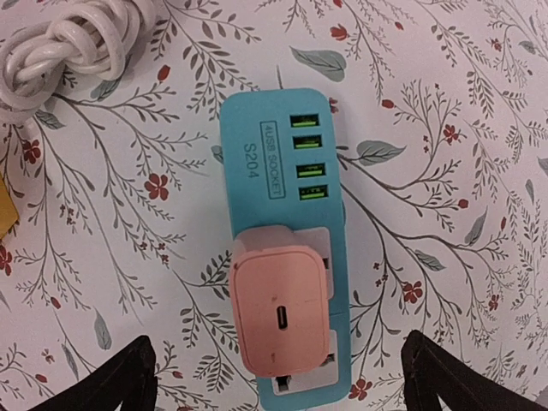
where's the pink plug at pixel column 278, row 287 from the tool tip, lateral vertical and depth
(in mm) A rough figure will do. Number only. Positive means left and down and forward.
[0, -33, 0]
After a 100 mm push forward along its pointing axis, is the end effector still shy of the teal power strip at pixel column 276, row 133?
nope
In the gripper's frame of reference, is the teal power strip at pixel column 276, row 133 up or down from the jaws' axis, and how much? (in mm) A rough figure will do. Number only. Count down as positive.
-63
